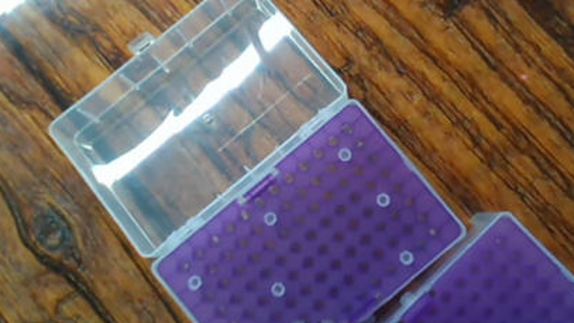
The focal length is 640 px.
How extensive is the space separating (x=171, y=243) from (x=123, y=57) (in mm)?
111

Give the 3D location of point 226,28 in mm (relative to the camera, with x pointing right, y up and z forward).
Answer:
(-32, 71, 342)

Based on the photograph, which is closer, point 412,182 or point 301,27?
point 412,182

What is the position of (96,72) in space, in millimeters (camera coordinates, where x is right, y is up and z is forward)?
(-101, 47, 348)

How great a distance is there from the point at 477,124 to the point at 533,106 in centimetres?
3.2

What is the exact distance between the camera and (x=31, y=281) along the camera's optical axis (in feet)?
1.13

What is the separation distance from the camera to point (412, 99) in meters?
0.34

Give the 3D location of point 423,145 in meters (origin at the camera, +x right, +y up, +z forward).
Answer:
(0.073, 0.008, 0.336)

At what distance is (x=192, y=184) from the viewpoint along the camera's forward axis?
34.0 cm

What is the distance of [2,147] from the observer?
0.35 m

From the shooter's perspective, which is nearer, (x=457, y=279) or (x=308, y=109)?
(x=457, y=279)

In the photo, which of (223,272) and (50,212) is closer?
(223,272)

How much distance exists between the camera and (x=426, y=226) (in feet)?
0.95

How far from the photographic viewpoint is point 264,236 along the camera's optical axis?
0.29m

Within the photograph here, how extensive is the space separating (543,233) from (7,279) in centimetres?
28.2

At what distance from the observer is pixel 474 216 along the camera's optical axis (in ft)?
1.08

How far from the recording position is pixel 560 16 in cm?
33.5

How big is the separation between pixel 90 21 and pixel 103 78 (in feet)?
0.10

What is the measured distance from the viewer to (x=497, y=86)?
0.34m

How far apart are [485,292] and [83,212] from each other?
20.8 centimetres

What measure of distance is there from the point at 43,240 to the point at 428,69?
22.3cm
